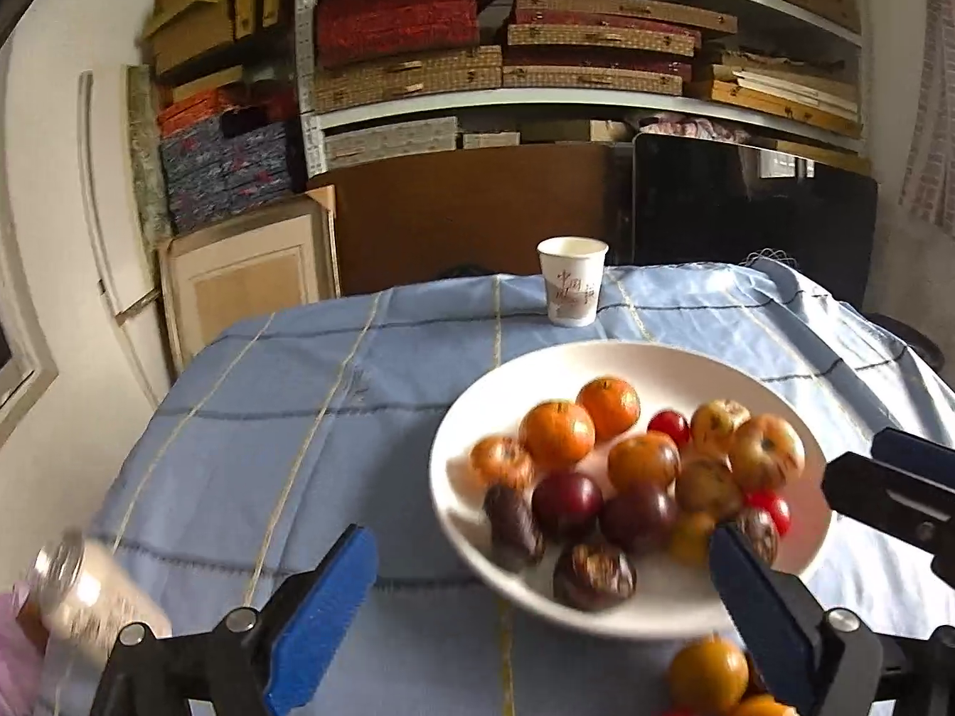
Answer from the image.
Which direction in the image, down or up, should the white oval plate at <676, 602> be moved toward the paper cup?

up

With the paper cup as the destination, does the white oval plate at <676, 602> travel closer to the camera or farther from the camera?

farther

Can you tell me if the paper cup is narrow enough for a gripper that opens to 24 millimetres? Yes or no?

No.

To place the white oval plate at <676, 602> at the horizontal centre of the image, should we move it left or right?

left

